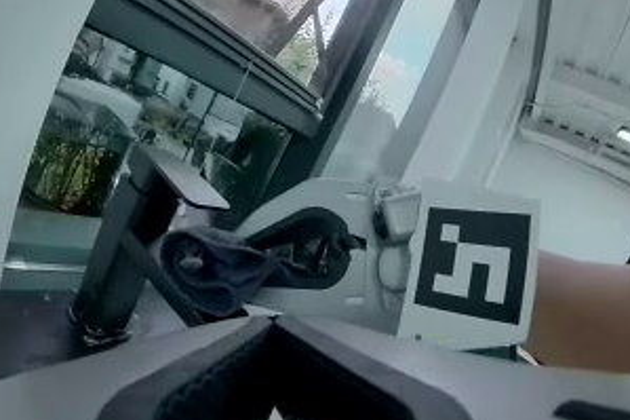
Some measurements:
What's the actual width across the dark grey cloth at (215, 271)?
Approximately 4.7 cm.
How far is the dark grey cloth at (215, 271) from where the picture was taken?
Roughly 18.4 cm from the viewpoint.
